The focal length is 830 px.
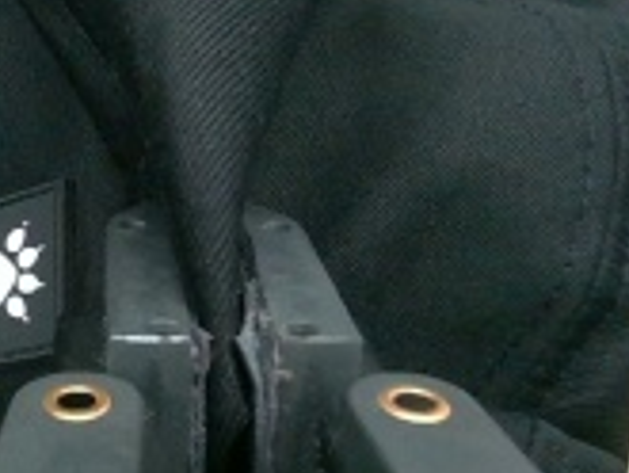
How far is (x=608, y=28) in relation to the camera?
0.588 feet

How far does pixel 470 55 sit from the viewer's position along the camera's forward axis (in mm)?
168

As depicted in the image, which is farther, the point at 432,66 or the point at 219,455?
the point at 432,66

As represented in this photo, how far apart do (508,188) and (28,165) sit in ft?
0.261

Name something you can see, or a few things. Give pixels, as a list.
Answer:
- black hat (314,47)

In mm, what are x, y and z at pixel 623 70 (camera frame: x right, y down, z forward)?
(56, -32, 172)

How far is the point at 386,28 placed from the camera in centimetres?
16.8

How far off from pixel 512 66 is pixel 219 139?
0.084 meters

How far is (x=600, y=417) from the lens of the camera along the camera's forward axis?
14.5cm

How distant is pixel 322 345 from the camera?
83mm

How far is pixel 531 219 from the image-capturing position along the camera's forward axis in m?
0.146

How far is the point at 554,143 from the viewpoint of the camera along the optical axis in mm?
156

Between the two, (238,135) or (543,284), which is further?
(543,284)

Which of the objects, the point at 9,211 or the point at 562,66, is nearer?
the point at 9,211

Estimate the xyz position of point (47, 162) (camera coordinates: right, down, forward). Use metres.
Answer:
(-0.043, -0.012, 0.129)

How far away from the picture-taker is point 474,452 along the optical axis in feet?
0.237

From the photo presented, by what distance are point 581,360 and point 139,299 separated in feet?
0.278

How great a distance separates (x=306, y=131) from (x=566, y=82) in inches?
2.07
